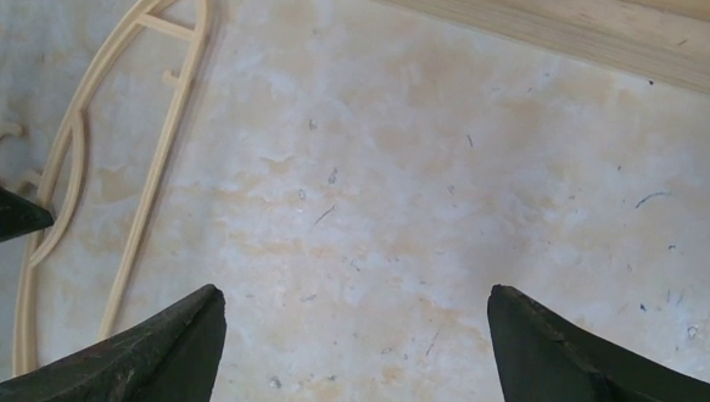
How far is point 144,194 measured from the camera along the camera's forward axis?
1.324ft

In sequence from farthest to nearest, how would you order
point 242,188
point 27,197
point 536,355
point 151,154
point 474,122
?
1. point 27,197
2. point 151,154
3. point 242,188
4. point 474,122
5. point 536,355

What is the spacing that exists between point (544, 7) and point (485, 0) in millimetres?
30

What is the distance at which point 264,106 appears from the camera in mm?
369

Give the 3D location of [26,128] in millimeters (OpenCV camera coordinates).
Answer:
(-280, -62, 459)

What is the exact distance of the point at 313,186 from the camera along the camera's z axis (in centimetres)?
35.2

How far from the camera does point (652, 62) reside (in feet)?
0.828

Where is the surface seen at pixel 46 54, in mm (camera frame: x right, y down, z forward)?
(-258, -123, 453)

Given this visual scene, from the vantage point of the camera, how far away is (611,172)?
0.929 feet

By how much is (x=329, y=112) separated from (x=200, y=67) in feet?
0.366

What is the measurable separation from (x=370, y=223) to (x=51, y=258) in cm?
28.5

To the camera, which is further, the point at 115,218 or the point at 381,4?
the point at 115,218

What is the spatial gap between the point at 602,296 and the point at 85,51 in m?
0.423

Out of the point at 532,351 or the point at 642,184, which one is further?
the point at 642,184

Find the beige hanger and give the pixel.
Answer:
(174,109)

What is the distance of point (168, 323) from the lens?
0.361ft

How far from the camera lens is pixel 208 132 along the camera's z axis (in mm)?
386

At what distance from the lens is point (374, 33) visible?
34.0 cm
